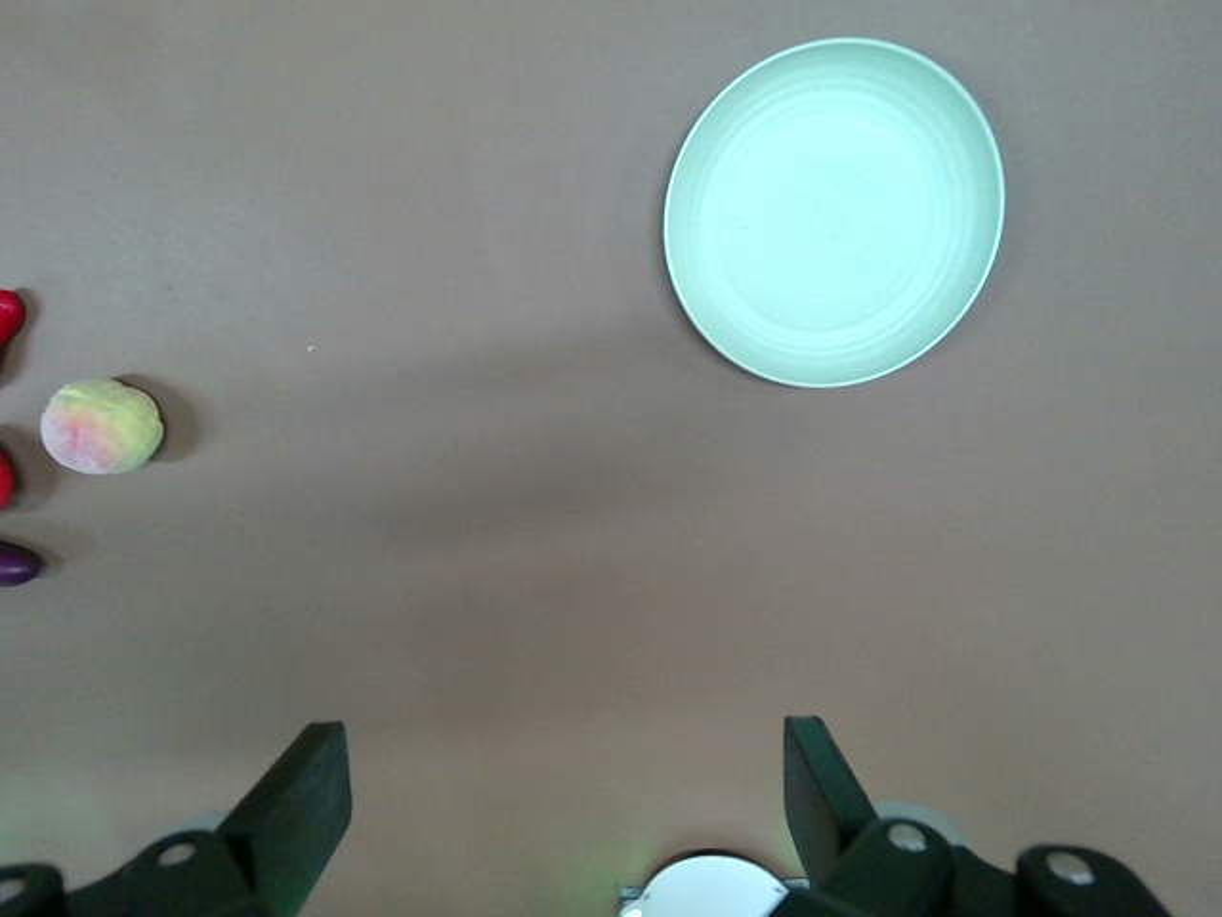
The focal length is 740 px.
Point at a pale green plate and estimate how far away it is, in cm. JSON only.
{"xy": [837, 190], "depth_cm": 51.0}
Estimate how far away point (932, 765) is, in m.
0.641
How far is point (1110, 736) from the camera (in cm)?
61.7
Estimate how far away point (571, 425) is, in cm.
58.2
